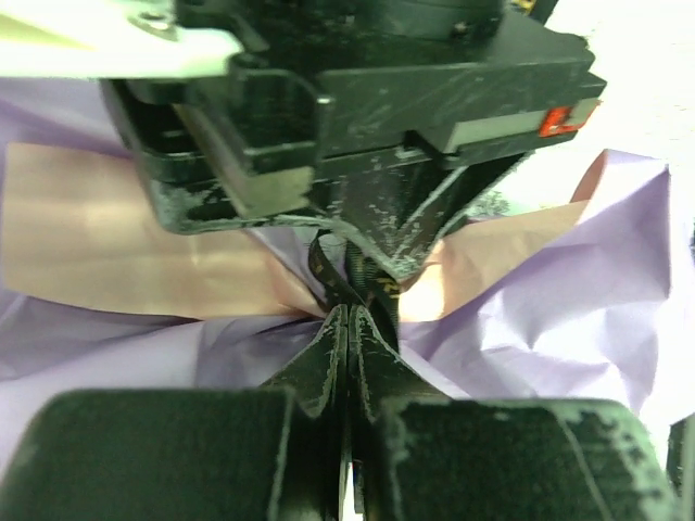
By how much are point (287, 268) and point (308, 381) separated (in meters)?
0.087

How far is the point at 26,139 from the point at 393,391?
127 mm

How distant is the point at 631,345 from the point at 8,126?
8.19 inches

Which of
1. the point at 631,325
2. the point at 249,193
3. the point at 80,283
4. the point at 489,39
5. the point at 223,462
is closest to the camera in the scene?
the point at 223,462

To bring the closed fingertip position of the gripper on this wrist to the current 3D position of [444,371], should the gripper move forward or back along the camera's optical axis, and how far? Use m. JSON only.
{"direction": "forward", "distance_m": 0.020}

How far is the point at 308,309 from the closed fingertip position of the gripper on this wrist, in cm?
2.6

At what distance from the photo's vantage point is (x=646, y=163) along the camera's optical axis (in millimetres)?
142

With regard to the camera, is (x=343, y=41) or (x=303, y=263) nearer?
(x=343, y=41)

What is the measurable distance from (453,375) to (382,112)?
127mm

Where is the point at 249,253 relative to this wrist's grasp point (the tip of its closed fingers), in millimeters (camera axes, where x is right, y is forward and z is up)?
(-38, 12, 23)

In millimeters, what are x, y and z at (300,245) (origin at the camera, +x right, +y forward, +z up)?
(-22, 173, 6)

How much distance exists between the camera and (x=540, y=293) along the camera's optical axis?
16.1 centimetres

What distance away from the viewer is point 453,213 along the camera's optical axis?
0.147m

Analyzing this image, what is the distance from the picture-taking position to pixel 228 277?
0.159m

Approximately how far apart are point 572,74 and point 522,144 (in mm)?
17

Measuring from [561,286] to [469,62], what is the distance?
114mm

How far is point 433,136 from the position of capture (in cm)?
8.0

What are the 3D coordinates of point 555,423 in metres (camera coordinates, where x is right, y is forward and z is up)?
(0.015, 0.032, -0.012)

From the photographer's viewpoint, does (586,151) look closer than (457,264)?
No

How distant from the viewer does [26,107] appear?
0.386ft

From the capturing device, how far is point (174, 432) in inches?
1.26

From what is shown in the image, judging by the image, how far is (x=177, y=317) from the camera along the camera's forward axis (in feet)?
0.480

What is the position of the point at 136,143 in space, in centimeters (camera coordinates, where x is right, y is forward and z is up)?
(-3.2, 6.2, 1.7)

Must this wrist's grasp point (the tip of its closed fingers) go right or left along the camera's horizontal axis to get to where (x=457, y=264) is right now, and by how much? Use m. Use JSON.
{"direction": "right", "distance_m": 0.042}

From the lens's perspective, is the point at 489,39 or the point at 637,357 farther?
the point at 637,357

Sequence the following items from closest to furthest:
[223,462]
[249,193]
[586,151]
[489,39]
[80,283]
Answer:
[223,462] < [249,193] < [489,39] < [80,283] < [586,151]

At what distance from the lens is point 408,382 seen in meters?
0.083
